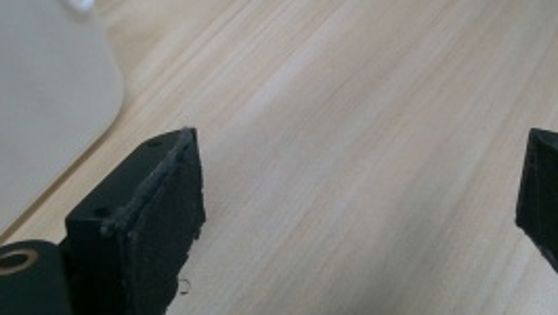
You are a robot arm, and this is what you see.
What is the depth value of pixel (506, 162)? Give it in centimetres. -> Estimated at 15.7 cm.
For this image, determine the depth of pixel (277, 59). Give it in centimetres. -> I'd estimate 18.3 cm.
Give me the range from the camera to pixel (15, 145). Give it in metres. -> I'd estimate 0.131 m.
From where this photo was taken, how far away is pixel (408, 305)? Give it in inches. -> 5.5 in from the camera.
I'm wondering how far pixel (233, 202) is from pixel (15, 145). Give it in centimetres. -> The distance is about 6.5 cm.
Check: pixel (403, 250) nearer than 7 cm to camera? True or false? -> false
